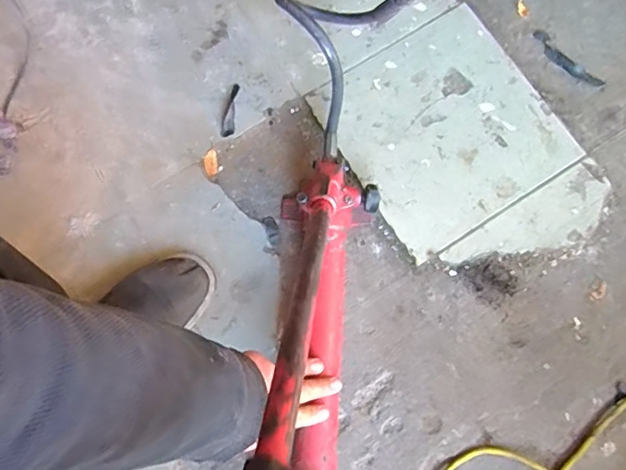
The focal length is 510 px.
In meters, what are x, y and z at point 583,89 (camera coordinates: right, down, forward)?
(0.410, -0.220, 0.777)

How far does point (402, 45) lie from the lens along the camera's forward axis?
2.588 feet

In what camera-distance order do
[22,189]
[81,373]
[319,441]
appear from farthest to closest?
[22,189] > [319,441] > [81,373]

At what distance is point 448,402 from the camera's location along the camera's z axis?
69.1 centimetres

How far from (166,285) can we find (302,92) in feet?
1.146

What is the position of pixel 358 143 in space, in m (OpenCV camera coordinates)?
(0.067, -0.134, 0.755)

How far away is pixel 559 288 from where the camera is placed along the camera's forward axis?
718 millimetres

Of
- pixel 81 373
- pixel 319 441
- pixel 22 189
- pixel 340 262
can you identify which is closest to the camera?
pixel 81 373

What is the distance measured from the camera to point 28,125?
763 mm

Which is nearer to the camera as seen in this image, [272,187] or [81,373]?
[81,373]

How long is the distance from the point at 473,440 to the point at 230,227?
0.438m

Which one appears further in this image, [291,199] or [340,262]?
[291,199]

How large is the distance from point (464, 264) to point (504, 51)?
33.7 cm

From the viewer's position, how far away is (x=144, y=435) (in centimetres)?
32.0

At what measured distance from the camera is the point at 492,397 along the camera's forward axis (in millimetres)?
694

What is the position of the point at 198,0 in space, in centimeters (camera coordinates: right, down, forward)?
(-18.0, -36.7, 80.4)

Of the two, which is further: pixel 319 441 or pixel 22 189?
pixel 22 189

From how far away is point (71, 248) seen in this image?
72.8 cm

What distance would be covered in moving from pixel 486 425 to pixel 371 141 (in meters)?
0.424

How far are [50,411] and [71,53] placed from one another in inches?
27.51

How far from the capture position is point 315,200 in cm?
55.0

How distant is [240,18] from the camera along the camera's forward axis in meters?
0.799

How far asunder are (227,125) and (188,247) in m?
0.189
